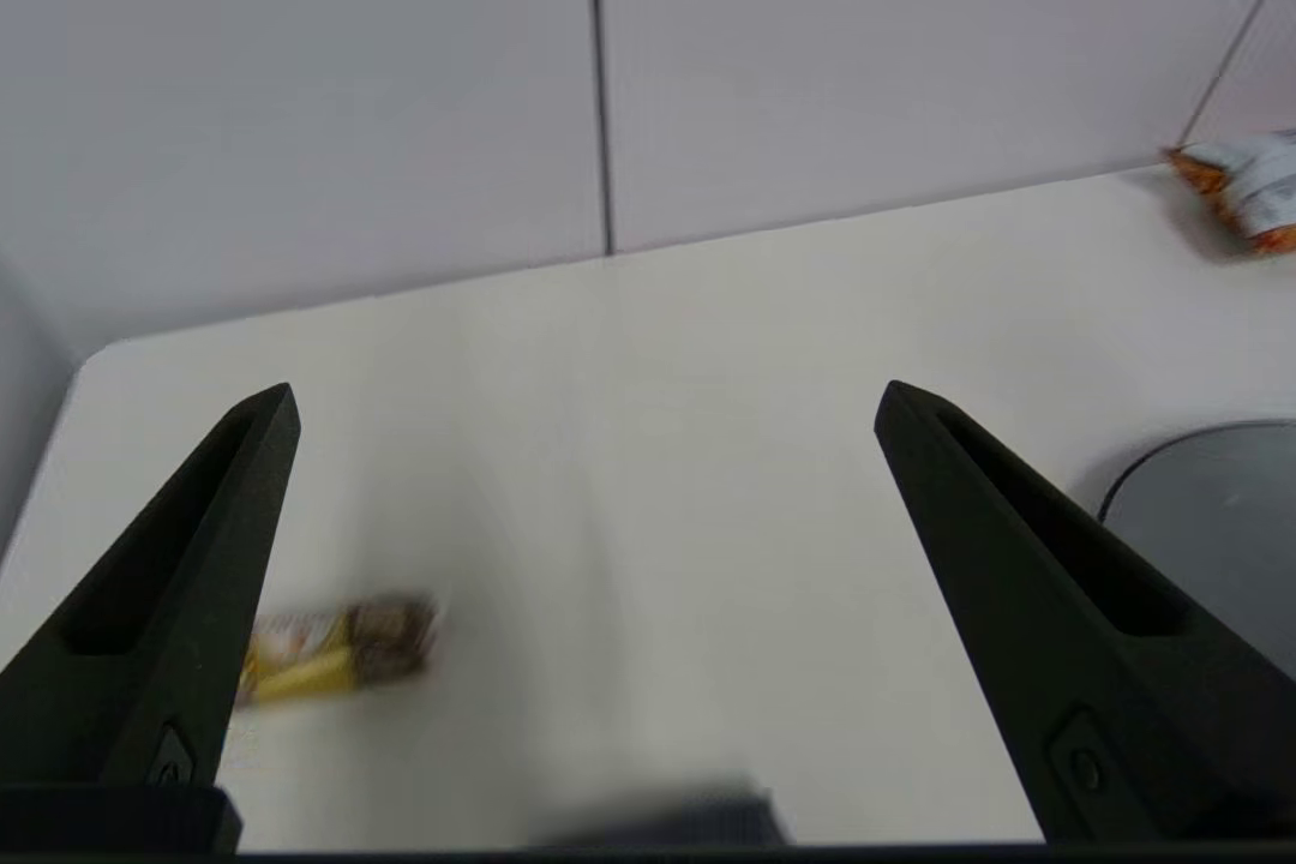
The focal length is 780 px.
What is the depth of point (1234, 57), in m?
0.50
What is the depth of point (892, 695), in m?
0.32
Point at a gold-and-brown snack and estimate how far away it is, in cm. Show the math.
Location: (337, 647)
Edge pixels: (327, 612), (342, 693)
Size in the image = √((342 − 327)² + (693 − 612)²) = 82 px
Actual size ≈ 3.7 cm
Depth = focal length × actual size / size in the image = 780 × 3.7 / 82 = 35.2 cm
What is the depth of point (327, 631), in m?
0.34
